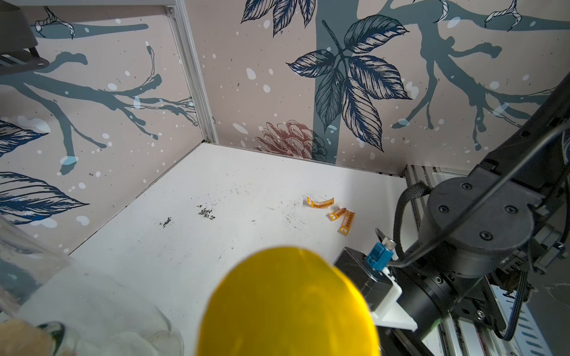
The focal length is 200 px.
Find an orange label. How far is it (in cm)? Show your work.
Location: (345, 227)
Edges: (342, 234), (351, 211)
Span in the image = √((351 − 342)² + (234 − 211)²) = 25 px
True span ≈ 5.9 cm
Depth = focal length × true span / span in the image = 200 × 5.9 / 25 = 47.2 cm
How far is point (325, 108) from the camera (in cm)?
59.9
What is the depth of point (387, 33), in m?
0.447
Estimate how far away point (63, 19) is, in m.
0.390
